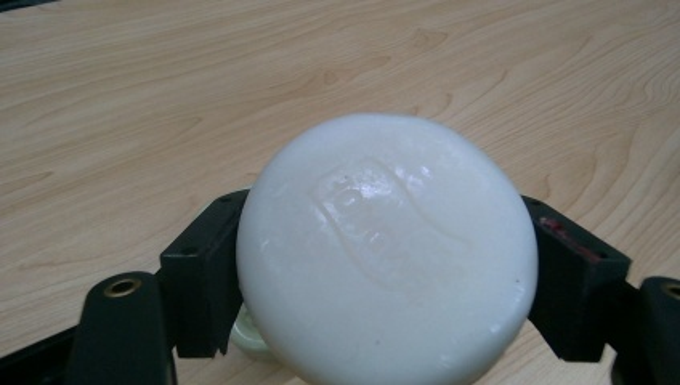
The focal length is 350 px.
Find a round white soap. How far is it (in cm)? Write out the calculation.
Pixel: (388, 263)
Opposite edges: (238, 249), (536, 249)
Apparent span = 536 - 238 = 298 px
Actual span ~ 6.2 cm
Depth = focal length * actual span / apparent span = 350 * 6.2 / 298 = 7.3 cm
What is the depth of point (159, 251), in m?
0.204
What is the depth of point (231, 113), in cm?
25.6
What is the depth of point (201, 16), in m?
0.302
